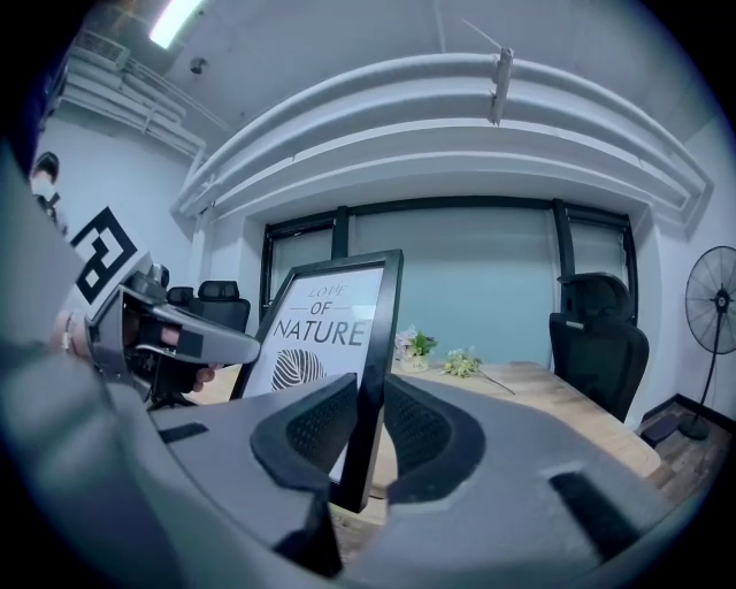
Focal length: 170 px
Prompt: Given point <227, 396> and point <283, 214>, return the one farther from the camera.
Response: point <283, 214>

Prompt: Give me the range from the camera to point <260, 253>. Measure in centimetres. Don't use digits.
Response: one hundred sixty-one centimetres

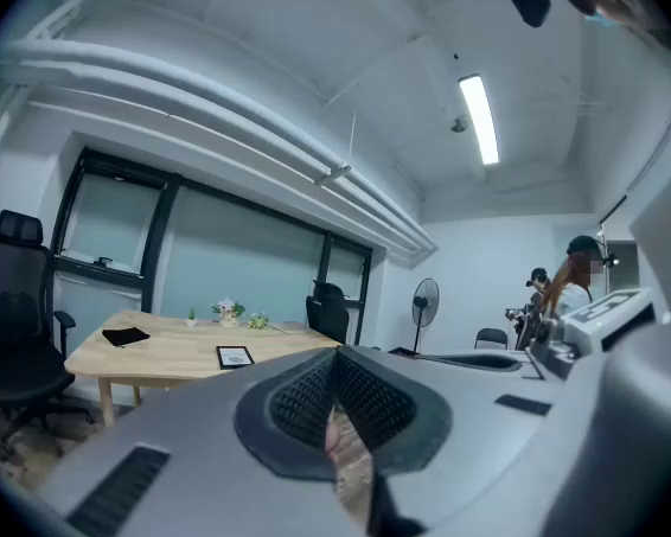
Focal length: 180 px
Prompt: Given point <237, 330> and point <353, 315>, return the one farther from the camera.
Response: point <353, 315>

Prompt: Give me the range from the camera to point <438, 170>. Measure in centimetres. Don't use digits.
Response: two hundred fifty-two centimetres

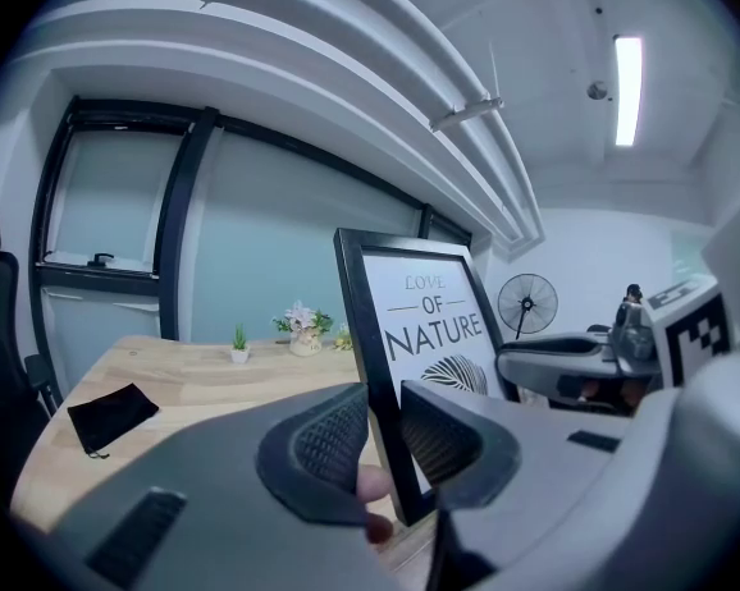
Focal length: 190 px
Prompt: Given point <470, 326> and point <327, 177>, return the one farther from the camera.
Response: point <327, 177>

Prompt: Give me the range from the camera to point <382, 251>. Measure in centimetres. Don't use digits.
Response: fourteen centimetres

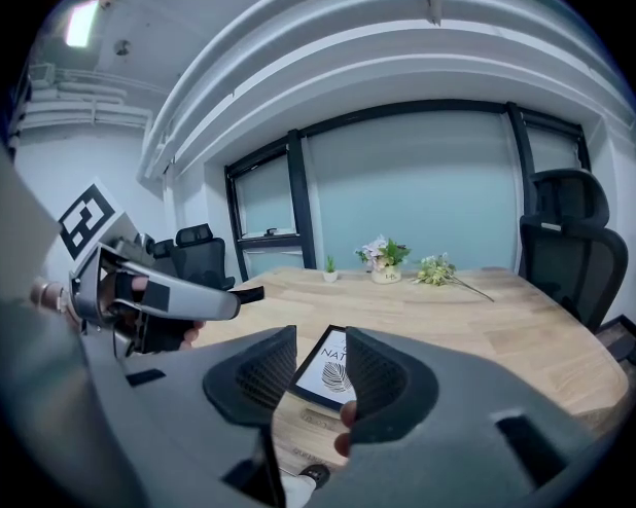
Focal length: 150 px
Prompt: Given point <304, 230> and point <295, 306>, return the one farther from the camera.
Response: point <304, 230>

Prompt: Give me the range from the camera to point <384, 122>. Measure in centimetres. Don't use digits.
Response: eighty-four centimetres

